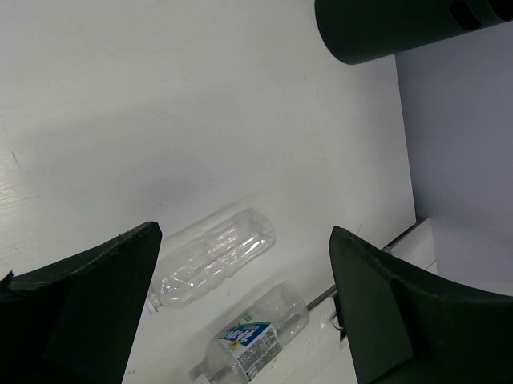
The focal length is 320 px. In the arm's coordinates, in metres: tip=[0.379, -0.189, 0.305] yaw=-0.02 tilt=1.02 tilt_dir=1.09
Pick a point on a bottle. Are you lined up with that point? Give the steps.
Bottle: at (257, 336)
Spot straight below the gripper: (116, 204)
Gap right in the picture ≈ 0.180 m
Gap up in the picture ≈ -0.191 m
Picture right, in the arm's axes = (cos(yaw), sin(yaw)) = (cos(-0.02), sin(-0.02)) = (1.000, -0.020)
Picture up, in the arm's axes = (-sin(yaw), cos(yaw)) = (0.020, 1.000)
Move = gap right × picture right + gap up × picture up = 0.180 × (1.000, -0.020) + (-0.191) × (0.020, 1.000) = (0.176, -0.195) m
Goal = tip + move = (0.379, -0.189) + (0.176, -0.195) = (0.555, -0.384) m
Distance to move = √(0.176² + (-0.195)²) = 0.263 m
Lined up (within 0.02 m)? 0.263 ≥ 0.02, so no
